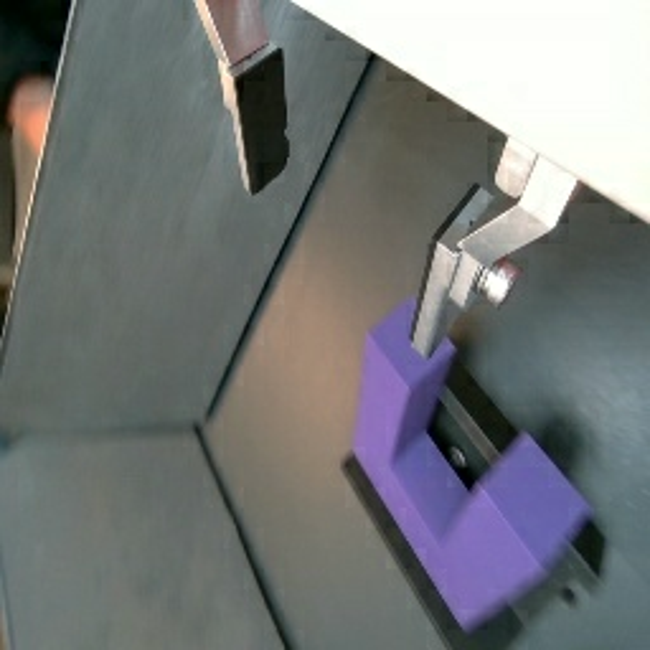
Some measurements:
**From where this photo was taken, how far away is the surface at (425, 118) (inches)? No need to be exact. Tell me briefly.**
The surface at (425, 118) has a depth from the camera of 11 inches.

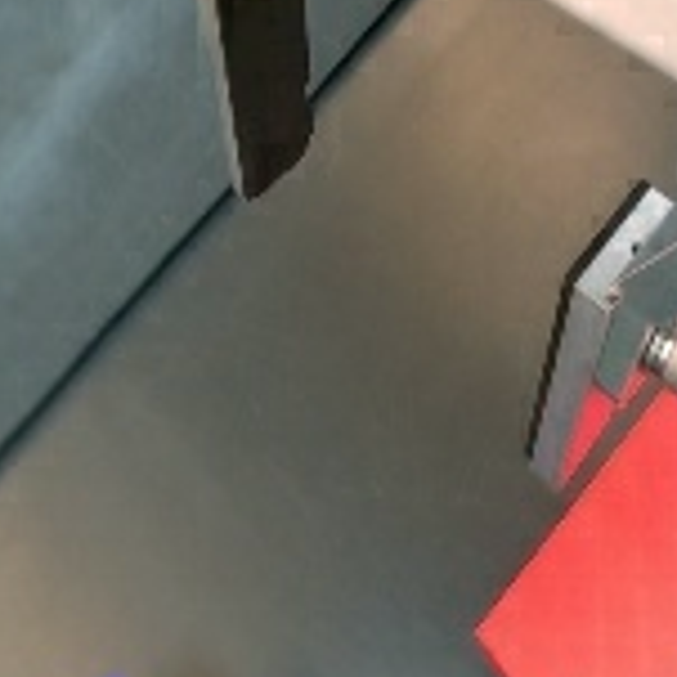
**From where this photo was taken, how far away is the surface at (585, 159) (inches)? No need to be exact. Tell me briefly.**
The surface at (585, 159) has a depth from the camera of 13 inches.

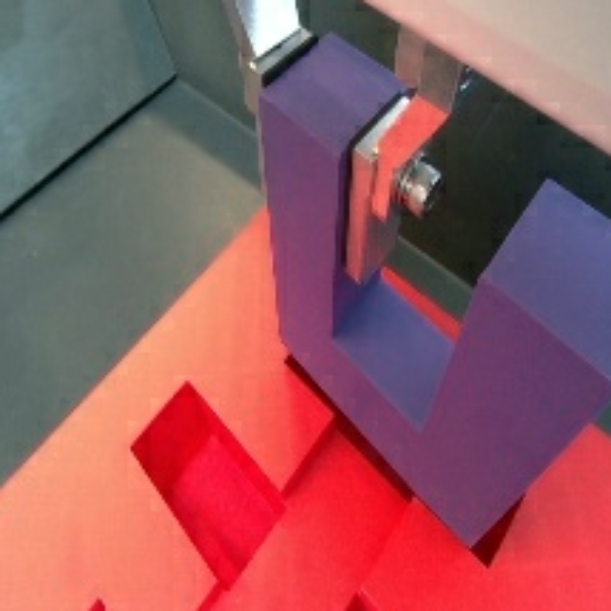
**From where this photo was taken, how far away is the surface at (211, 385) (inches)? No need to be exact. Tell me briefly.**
The surface at (211, 385) has a depth from the camera of 8 inches.

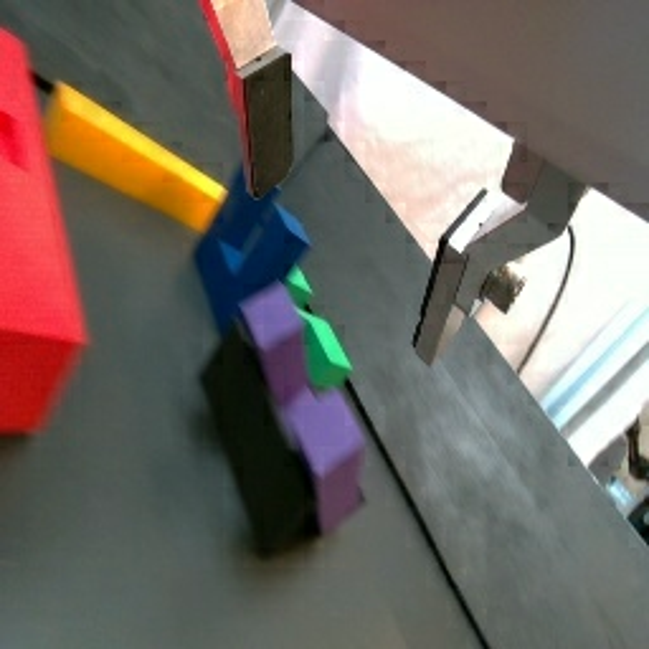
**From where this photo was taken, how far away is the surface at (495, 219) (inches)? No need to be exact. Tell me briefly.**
The surface at (495, 219) has a depth from the camera of 4 inches.

